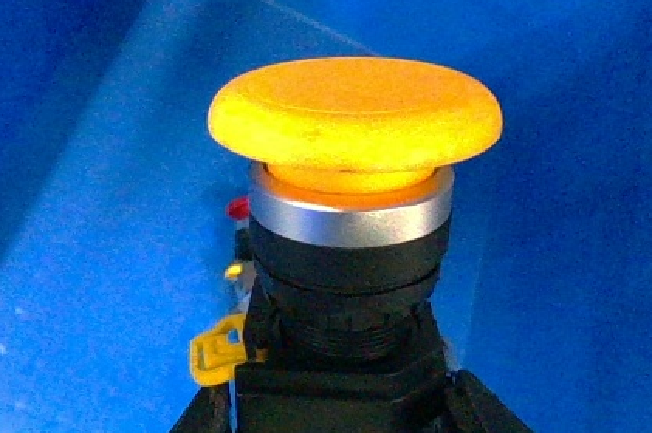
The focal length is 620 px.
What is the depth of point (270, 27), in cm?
44.6
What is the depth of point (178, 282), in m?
0.355
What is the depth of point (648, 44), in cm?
35.4
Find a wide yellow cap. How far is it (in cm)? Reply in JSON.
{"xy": [338, 126], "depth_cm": 7.3}
